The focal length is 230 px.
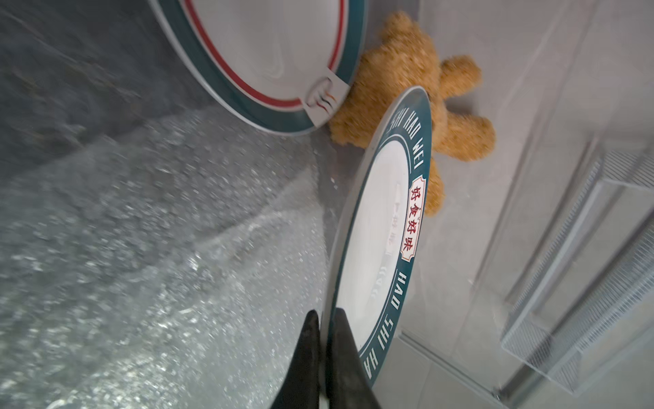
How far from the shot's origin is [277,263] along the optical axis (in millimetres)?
255

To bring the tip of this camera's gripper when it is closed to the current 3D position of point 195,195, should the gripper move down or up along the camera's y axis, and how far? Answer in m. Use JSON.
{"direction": "up", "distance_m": 0.053}

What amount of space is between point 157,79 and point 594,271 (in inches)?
27.35

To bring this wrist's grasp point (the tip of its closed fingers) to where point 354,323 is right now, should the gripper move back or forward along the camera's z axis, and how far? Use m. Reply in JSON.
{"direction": "forward", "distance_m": 0.063}

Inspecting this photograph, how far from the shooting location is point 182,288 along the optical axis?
0.584 feet

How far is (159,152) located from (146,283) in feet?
0.280

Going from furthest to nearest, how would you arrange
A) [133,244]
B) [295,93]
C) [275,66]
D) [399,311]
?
[399,311], [295,93], [275,66], [133,244]

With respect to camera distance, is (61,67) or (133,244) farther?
(133,244)

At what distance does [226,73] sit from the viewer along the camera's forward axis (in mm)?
142

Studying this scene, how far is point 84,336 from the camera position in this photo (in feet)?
0.455

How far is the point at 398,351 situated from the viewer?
3.090 ft

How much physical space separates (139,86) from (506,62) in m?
0.494

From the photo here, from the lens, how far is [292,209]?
25.2cm

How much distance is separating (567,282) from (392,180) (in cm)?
53.9

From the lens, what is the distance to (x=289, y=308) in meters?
0.294

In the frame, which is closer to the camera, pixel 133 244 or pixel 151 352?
pixel 133 244

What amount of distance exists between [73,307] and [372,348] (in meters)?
0.191

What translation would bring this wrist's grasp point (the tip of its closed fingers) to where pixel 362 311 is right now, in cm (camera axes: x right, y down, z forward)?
(2.7, 2.8, 7.5)

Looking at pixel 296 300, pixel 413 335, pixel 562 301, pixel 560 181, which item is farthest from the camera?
pixel 413 335

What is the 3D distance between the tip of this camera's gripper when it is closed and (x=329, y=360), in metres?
0.022

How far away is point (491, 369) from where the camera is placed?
78.0cm

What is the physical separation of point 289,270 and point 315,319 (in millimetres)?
197

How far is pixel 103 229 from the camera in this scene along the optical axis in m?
0.133

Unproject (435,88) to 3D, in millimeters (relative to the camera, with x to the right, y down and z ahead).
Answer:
(117, -111, 244)

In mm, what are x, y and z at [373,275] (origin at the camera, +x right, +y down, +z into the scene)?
(39, 59, 188)

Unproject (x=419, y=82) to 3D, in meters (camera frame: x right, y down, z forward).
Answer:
(0.094, -0.109, 0.230)

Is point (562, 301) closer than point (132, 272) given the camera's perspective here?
No
